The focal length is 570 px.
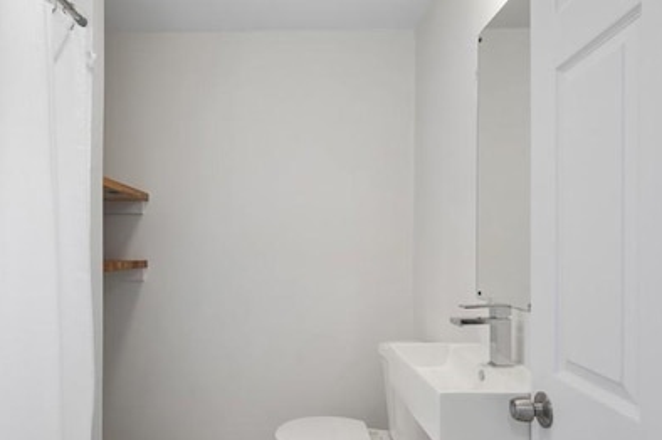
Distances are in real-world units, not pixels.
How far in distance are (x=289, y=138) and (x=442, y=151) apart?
879 millimetres

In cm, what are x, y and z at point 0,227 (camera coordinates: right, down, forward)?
(-76, 2, 125)

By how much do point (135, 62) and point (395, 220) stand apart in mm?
1619

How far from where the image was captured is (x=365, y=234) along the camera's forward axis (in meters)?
3.05

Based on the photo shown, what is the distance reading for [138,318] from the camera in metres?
2.92

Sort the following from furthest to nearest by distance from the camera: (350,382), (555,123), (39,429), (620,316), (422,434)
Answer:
1. (350,382)
2. (422,434)
3. (39,429)
4. (555,123)
5. (620,316)

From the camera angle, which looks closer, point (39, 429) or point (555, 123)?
point (555, 123)

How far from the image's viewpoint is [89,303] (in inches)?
67.6

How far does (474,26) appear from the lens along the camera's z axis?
216 centimetres

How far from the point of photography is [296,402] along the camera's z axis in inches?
117

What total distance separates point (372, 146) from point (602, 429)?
2.32 metres

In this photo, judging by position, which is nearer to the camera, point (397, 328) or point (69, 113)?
point (69, 113)

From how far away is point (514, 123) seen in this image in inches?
69.4

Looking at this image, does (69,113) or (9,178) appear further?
(69,113)

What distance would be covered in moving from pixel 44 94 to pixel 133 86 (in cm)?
167

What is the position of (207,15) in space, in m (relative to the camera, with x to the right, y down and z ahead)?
(-0.62, -1.00, 2.86)

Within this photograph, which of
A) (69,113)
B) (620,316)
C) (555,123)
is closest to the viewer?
(620,316)

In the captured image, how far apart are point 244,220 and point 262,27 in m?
1.01

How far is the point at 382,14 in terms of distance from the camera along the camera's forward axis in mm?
2900

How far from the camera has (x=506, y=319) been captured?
1760 millimetres

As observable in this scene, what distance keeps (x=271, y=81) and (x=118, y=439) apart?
2072mm

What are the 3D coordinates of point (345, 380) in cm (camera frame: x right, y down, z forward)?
(7, 85, 298)

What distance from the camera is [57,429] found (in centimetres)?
133
